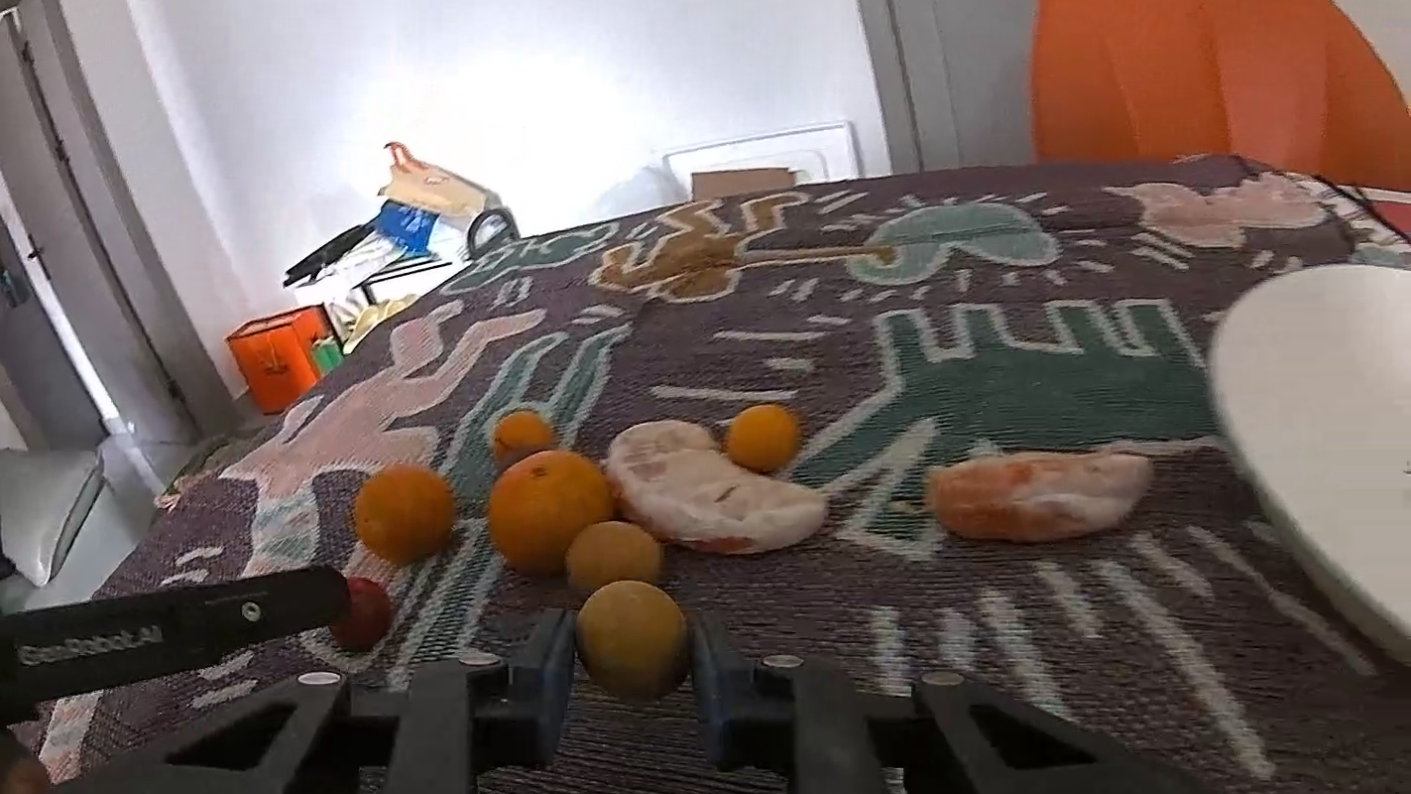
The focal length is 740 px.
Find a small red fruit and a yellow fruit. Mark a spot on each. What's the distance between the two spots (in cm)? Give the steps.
Small red fruit: at (367, 620), depth ≈ 23.2 cm
Yellow fruit: at (631, 625), depth ≈ 12.6 cm
Offset across the image ≈ 9.4 cm
Depth offset = 23.2 - 12.6 = 10.6 cm
Total distance = sqrt(offset across the image^2 + depth offset^2) = sqrt(9.4^2 + 10.6^2) = 14.2 cm
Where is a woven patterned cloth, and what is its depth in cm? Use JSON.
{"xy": [951, 316], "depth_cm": 30.0}
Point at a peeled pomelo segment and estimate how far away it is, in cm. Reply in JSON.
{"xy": [675, 486], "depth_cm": 23.7}
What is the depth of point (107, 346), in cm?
249.6
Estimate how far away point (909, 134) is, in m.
1.496
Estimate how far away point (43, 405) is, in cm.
278.6
